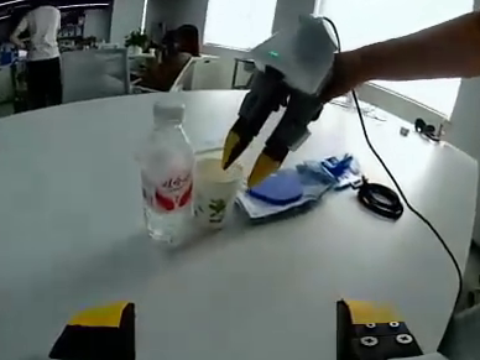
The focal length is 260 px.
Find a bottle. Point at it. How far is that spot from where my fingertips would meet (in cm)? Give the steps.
Where the fingertips would meet: at (230, 290), depth: about 12.4 cm
Bottle: at (167, 157), depth: about 26.2 cm
Forward = object depth - fingertip depth = 26.2 - 12.4 = 13.8 cm
Right of the fingertips: about -6.8 cm
Down from the fingertips: about -8.4 cm
Distance = sqrt(forward^2 + right^2 + down^2) = sqrt(13.8^2 + (-6.8)^2 + (-8.4)^2) = 17.5 cm
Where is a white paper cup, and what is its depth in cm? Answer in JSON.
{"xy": [217, 184], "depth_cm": 32.6}
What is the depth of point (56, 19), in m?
1.665
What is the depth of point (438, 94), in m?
1.724
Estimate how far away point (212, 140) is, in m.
0.646
